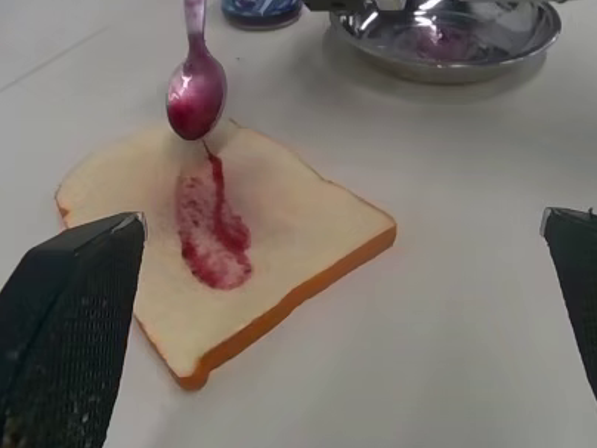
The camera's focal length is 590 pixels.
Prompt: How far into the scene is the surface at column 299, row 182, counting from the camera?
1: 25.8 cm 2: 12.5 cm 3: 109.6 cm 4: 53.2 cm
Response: 1

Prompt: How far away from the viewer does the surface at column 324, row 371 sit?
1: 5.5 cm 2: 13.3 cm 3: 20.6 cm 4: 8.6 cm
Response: 3

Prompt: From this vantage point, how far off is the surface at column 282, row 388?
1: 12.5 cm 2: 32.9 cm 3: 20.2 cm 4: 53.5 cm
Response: 3

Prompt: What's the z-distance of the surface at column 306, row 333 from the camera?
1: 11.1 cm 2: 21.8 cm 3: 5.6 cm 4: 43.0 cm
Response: 2

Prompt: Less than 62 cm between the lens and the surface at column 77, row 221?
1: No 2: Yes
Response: 2

